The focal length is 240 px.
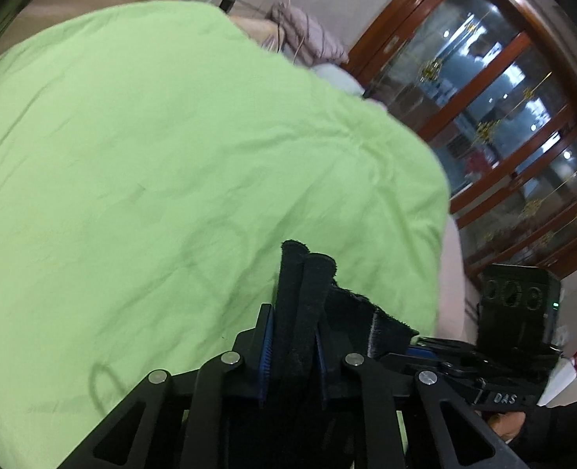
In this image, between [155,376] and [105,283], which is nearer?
[155,376]

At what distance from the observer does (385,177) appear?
312mm

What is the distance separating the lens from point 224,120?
227 mm

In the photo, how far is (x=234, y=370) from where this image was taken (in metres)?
0.069

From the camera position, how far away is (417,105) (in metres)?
1.700

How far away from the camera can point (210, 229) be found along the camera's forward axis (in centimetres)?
16.3

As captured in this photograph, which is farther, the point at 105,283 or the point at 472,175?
the point at 472,175

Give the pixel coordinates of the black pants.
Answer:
[303,300]

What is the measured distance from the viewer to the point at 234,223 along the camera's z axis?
0.175 metres

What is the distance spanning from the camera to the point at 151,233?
0.142 m

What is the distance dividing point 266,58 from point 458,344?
527mm

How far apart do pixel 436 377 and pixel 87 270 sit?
182mm

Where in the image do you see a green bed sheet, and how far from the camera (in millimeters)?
(160, 163), 168 millimeters

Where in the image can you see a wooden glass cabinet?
(513, 124)

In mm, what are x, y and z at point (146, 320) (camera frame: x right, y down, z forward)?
(-82, 48, 115)

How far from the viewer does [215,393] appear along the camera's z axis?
0.057m

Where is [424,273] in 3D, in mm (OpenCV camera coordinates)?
(164, 46, 257)

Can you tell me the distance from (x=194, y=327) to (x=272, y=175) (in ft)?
0.480

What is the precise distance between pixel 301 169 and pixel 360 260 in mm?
107

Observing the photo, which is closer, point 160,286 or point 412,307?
point 160,286
